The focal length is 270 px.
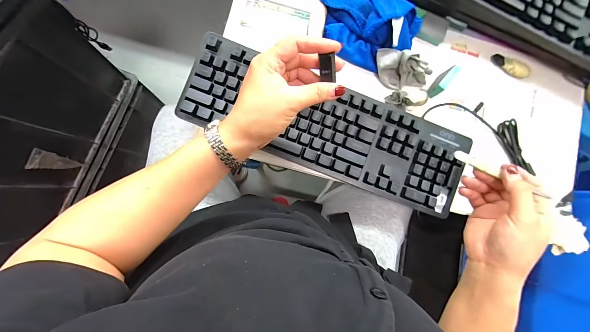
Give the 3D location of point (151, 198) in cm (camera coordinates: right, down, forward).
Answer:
(-13.7, 3.1, 25.6)

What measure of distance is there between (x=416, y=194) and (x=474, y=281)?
0.438ft

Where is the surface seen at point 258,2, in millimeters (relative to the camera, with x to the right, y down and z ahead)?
(-61, -269, 440)

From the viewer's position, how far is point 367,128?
40.3 centimetres

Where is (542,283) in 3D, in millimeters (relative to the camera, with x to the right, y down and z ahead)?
(493, 234, 531)

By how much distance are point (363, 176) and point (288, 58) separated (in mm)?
219

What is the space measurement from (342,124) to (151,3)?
1459 millimetres

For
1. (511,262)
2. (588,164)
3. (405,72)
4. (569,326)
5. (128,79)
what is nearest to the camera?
(511,262)

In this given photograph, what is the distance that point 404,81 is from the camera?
438 mm

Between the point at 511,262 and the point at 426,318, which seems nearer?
the point at 426,318

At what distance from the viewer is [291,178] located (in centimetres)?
109.7

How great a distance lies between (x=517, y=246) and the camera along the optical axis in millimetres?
283

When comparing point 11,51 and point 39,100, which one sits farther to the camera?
point 39,100

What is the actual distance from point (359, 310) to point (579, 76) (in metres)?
0.573

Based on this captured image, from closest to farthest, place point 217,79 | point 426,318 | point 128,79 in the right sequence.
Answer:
point 426,318 → point 217,79 → point 128,79

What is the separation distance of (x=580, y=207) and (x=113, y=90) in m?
1.071

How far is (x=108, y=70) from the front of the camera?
2.140ft

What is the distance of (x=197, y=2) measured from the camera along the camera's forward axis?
1.418 meters

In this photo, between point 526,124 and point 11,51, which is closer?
point 11,51

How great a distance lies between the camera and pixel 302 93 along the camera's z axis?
0.885 feet

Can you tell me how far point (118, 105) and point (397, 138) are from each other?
71.8cm

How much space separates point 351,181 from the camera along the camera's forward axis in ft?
1.347

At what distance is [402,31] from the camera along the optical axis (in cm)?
40.2
